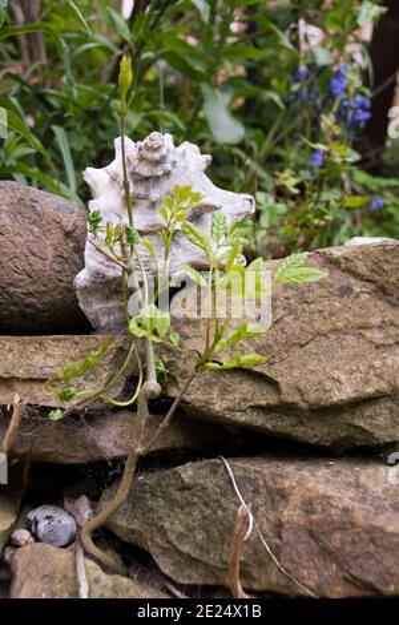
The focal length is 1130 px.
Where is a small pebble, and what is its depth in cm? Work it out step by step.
Position in the image: (52, 525)
Opposite edges: (28, 515), (75, 536)
Span in pixels = √((75 - 28)² + (536 - 515)²) = 51 px
Physical span ≈ 4.9 cm
Distance = focal length · physical span / span in pixels = 1130 · 4.9 / 51 = 108.6 cm
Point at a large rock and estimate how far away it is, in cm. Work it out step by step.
Position in the image: (63, 579)
Opposite edges: (12, 567), (166, 596)
Span in pixels = √((166 - 12)² + (596 - 567)²) = 157 px
Physical span ≈ 13.9 cm
Distance = focal length · physical span / span in pixels = 1130 · 13.9 / 157 = 100.0 cm
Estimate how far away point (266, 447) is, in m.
1.16
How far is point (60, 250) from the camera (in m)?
1.16
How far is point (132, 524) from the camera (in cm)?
106.4
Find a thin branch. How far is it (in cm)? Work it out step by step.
Position in the image: (264, 539)
Opposite edges: (221, 456), (313, 597)
Span in pixels = √((313 - 221)² + (597 - 456)²) = 168 px
Physical span ≈ 14.5 cm
Distance = focal length · physical span / span in pixels = 1130 · 14.5 / 168 = 97.5 cm
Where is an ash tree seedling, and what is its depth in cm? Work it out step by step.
Position in the image: (158, 319)
Opposite edges: (103, 563), (127, 56)
Span in pixels = √((127 - 103)² + (563 - 56)²) = 508 px
Physical span ≈ 45.0 cm
Distance = focal length · physical span / span in pixels = 1130 · 45.0 / 508 = 100.1 cm
